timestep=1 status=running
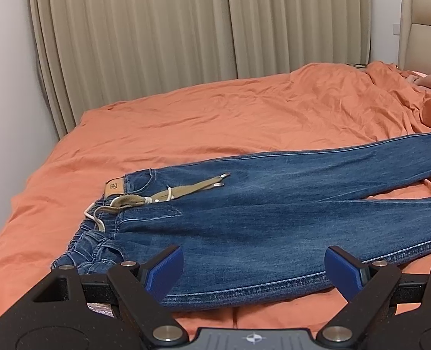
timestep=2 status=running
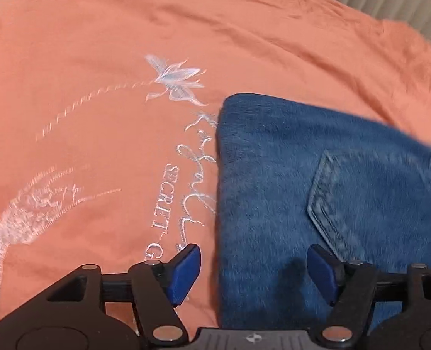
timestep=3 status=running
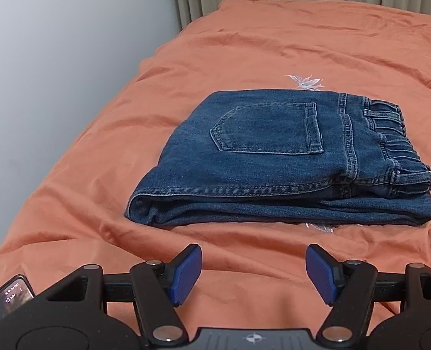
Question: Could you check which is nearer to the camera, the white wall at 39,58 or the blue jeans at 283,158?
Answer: the blue jeans

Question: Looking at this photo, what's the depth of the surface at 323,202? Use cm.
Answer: around 24.3 cm

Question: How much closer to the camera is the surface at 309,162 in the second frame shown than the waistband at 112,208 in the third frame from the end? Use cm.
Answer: 34.2 cm

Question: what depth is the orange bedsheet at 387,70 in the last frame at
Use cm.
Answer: around 51.5 cm

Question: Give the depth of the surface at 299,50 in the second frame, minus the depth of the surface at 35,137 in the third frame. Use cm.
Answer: -42.8 cm

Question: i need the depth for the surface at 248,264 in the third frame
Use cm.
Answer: around 23.0 cm

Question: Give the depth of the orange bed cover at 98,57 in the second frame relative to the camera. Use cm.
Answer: around 27.4 cm

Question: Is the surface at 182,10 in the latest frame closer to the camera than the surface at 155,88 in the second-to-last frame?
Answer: nope

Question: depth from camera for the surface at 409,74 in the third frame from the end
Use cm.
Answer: around 137.5 cm

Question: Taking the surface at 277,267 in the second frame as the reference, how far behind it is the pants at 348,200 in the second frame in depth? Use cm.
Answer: around 3.2 cm

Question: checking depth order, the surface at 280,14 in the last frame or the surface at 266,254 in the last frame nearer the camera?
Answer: the surface at 266,254 in the last frame

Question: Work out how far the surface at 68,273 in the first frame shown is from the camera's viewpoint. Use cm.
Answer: around 8.8 cm

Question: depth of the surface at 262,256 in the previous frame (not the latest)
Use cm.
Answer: around 15.6 cm

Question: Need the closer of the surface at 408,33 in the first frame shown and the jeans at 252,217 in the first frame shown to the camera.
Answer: the jeans at 252,217 in the first frame shown

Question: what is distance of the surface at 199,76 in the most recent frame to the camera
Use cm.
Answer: around 55.8 cm

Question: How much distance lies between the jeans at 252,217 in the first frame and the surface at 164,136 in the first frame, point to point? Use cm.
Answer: around 47.0 cm

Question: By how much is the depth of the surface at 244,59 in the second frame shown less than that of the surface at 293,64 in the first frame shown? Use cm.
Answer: 148.2 cm

